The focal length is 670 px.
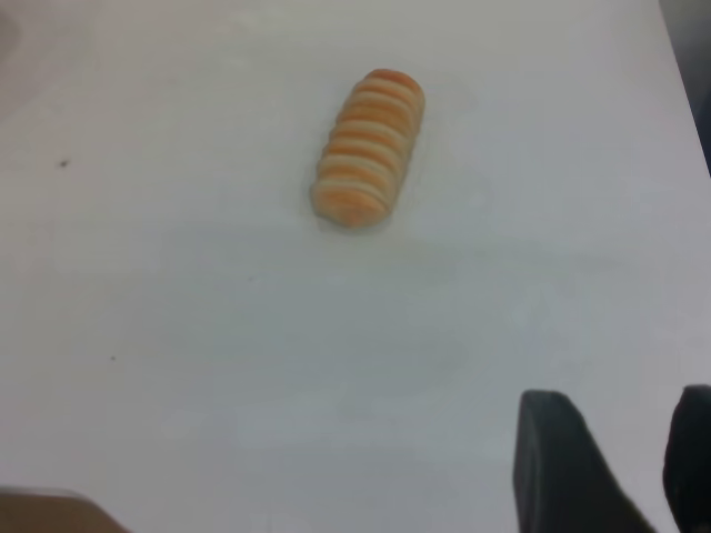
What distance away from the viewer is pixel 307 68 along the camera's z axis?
0.577 meters

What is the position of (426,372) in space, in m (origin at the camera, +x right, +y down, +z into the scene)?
(0.050, 0.067, 0.448)

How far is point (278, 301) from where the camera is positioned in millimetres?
468

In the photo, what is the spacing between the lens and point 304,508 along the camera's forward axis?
40.3cm

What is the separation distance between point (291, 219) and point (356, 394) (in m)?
0.143

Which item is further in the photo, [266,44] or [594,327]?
[266,44]

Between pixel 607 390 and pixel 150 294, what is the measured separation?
313 mm

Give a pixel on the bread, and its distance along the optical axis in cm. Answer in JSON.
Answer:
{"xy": [369, 150], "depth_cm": 49.0}

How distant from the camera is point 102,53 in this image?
1.875 feet

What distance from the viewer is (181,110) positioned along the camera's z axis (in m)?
0.546

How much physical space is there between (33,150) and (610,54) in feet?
1.607

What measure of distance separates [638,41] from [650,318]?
28.2 centimetres

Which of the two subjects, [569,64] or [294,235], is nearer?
[294,235]

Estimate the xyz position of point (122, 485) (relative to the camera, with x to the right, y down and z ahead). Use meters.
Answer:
(-0.134, 0.127, 0.403)

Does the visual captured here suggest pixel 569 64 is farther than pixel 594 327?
Yes

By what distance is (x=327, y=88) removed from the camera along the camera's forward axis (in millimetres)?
568

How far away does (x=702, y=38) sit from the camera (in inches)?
27.30

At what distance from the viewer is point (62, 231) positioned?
485 millimetres
